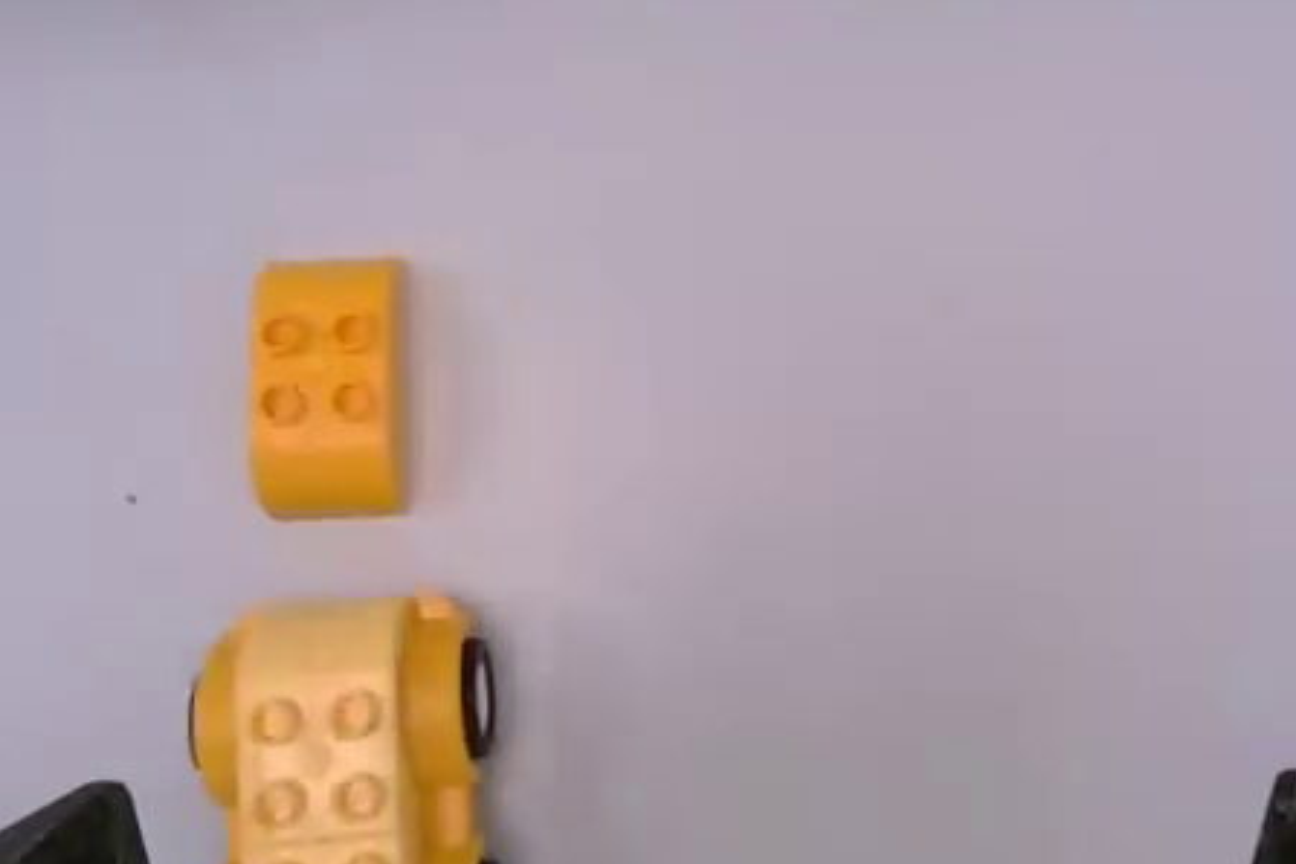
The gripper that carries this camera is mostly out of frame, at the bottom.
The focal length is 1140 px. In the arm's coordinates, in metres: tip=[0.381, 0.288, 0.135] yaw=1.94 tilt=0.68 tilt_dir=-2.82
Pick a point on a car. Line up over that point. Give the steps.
Car: pixel (331, 836)
Going straight down, the gripper lands at: (679, 747)
Gap right in the picture ≈ -0.067 m
Gap up in the picture ≈ -0.014 m
Picture right, in the arm's axes = (cos(yaw), sin(yaw)) = (cos(1.94), sin(1.94)) = (-0.361, 0.933)
Picture up, in the arm's axes = (-sin(yaw), cos(yaw)) = (-0.933, -0.361)
Move = gap right × picture right + gap up × picture up = -0.067 × (-0.361, 0.933) + (-0.014) × (-0.933, -0.361) = (0.037, -0.057) m
Target = tip + move = (0.381, 0.288) + (0.037, -0.057) = (0.418, 0.231) m
Distance to move = √(0.037² + (-0.057)²) = 0.068 m
Lined up before moving (within 0.02 m)? 0.068 ≥ 0.02, so no
